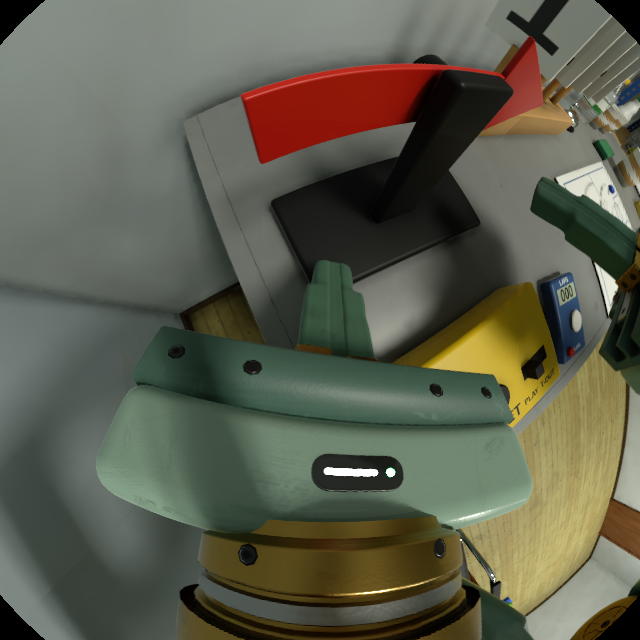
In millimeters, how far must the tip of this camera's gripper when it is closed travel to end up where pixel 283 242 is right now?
68

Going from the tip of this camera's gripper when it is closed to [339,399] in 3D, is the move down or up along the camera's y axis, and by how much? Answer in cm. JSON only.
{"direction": "down", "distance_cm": 4.5}

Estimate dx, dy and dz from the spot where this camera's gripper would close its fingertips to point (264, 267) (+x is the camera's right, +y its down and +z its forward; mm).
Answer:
(-50, -15, 44)

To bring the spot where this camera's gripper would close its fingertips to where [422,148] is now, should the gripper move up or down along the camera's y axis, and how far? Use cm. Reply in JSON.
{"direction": "up", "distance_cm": 5.2}

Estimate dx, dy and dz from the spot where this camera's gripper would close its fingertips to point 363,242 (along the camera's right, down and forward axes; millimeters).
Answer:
(27, -32, 34)

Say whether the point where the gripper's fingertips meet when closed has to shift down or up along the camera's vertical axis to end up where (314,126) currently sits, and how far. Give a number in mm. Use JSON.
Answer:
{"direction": "up", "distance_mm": 43}

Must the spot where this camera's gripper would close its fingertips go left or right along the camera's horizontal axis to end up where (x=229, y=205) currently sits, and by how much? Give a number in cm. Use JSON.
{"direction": "left", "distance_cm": 8.5}

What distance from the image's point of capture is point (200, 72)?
15.6 centimetres

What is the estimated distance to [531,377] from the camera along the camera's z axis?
0.464 feet

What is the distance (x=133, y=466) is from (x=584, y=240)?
0.206m

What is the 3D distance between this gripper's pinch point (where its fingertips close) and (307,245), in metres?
0.046

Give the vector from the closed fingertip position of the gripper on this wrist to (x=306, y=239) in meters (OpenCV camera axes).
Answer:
(-0.016, -0.034, 0.032)

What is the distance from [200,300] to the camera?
3.067 ft

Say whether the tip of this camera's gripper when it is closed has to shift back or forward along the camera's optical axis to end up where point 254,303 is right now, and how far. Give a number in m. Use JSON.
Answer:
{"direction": "forward", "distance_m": 0.042}

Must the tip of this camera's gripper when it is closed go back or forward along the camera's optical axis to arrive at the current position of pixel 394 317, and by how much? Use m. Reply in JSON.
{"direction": "forward", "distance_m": 0.046}

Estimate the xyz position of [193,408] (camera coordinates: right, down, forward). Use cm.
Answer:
(-2.7, 1.9, 4.7)

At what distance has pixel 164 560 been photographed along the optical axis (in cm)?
26.9

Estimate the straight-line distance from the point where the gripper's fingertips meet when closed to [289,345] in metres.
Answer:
0.069

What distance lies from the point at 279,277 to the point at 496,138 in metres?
0.331

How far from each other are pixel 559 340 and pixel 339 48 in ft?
1.399
